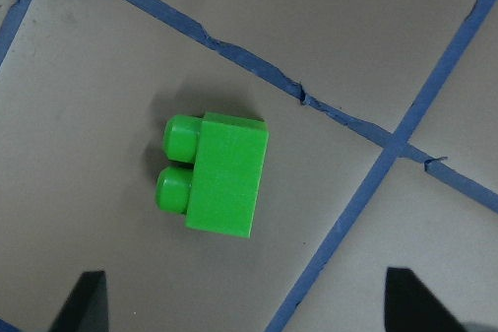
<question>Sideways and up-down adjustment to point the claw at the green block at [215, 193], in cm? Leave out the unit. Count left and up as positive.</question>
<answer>(1, 0)</answer>
